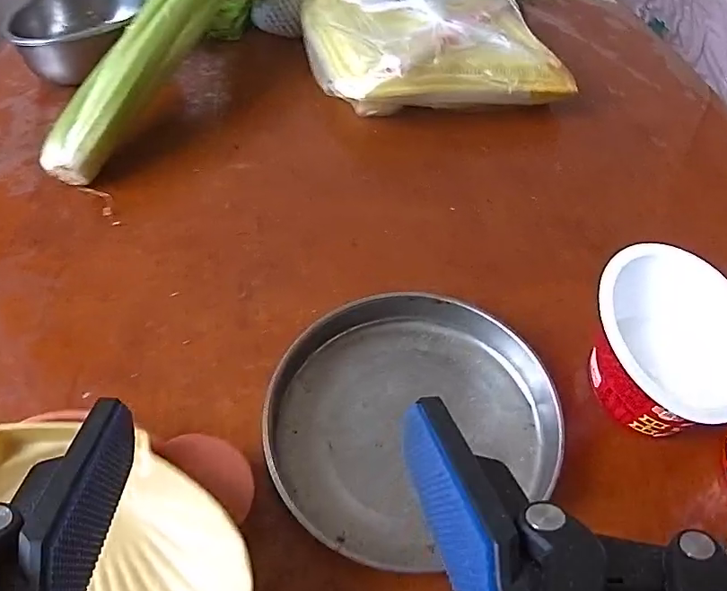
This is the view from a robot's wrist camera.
hey which is further back, the point at (72, 361) or the point at (78, 589) Answer: The point at (72, 361)
hey which is further back, the point at (519, 355) or the point at (700, 60) Answer: The point at (700, 60)
hey which is further back, the point at (611, 460) or the point at (559, 577) Answer: The point at (611, 460)
